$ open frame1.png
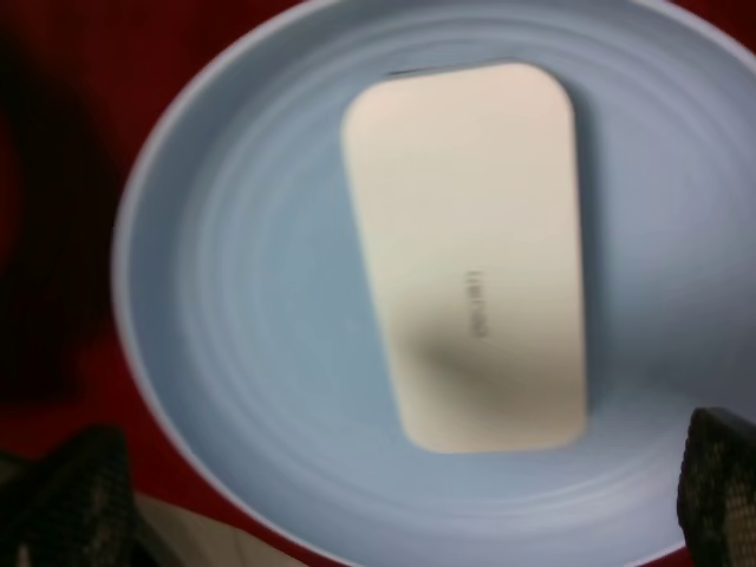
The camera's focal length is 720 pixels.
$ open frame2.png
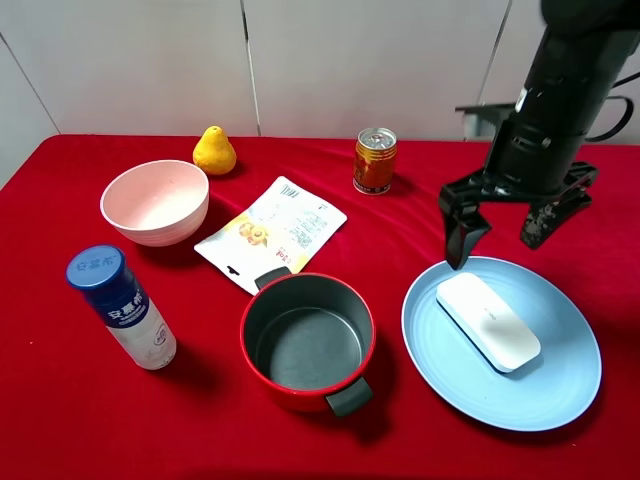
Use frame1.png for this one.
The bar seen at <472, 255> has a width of 6.1 centimetres.
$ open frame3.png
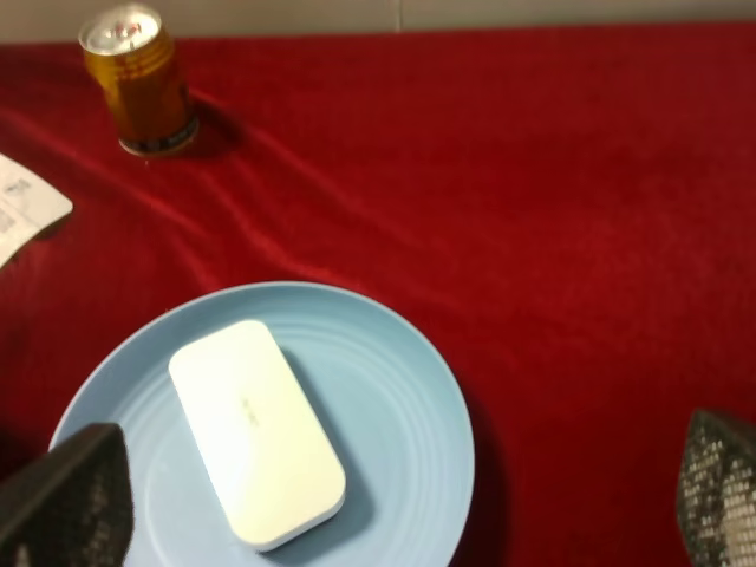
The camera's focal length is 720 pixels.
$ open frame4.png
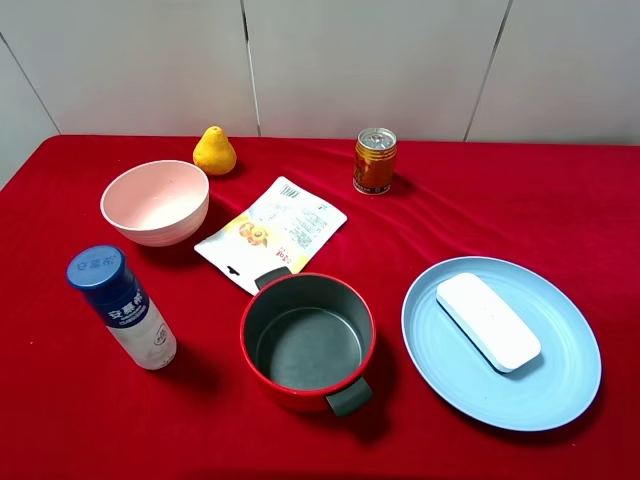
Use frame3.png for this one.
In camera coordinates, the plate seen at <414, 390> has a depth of 40.8 centimetres.
